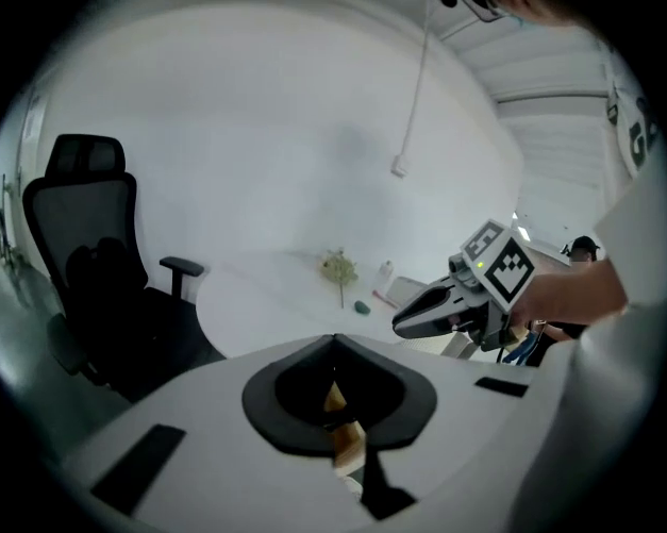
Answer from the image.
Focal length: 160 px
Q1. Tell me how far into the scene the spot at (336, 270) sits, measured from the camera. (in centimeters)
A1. 70 cm

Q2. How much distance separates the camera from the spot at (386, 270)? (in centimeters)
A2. 87 cm

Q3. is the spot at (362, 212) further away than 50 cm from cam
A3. Yes

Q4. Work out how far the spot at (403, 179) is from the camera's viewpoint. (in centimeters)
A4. 88 cm

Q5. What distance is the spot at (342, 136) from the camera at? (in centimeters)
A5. 69 cm

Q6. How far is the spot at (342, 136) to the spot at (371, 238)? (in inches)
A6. 23 in

